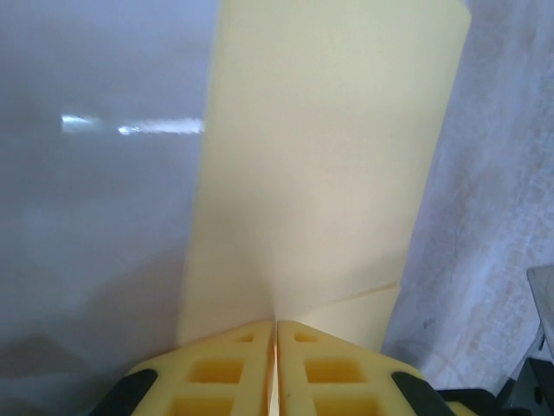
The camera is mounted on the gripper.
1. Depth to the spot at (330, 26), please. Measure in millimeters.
80
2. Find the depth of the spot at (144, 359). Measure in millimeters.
70
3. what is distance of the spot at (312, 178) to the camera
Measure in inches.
3.5
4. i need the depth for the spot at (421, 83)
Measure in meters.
0.113
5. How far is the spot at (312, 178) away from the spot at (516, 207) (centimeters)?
21.9
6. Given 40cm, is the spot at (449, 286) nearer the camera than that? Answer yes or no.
Yes.
